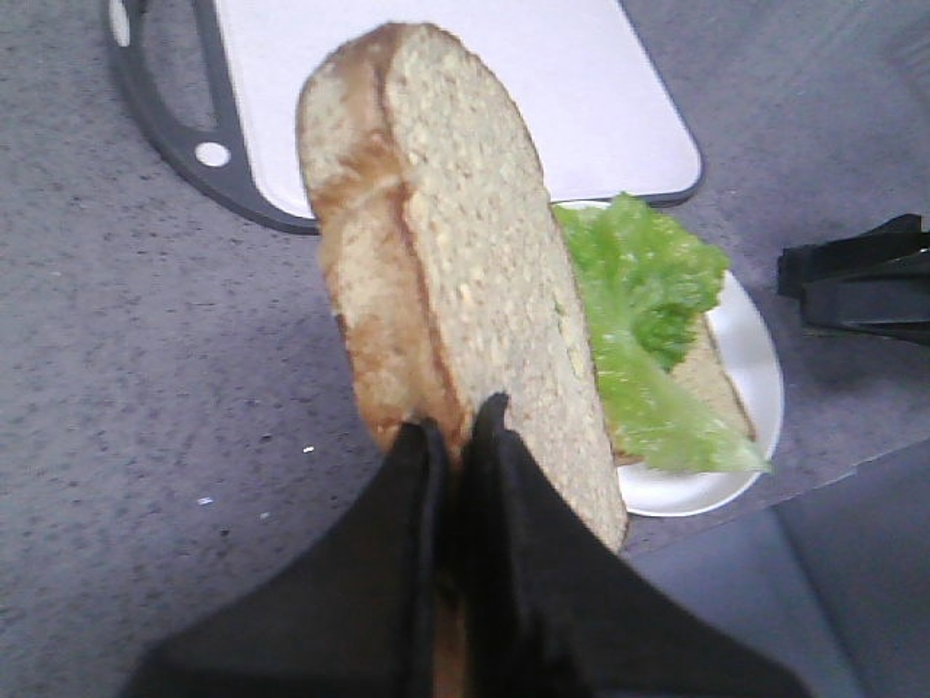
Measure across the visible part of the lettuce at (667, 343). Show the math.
Actual span ≈ 14.9 cm
Edges: (631, 196), (699, 470)
Span in pixels = √((699 - 631)² + (470 - 196)²) = 282 px
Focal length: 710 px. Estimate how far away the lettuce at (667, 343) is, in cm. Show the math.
Distance = focal length × actual span / span in pixels = 710 × 14.9 / 282 = 37.5 cm
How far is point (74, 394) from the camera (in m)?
0.296
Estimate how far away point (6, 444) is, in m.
0.279
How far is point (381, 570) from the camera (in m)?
0.075
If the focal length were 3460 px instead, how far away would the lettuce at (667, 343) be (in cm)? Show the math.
Distance = focal length × actual span / span in pixels = 3460 × 14.9 / 282 = 182.8 cm
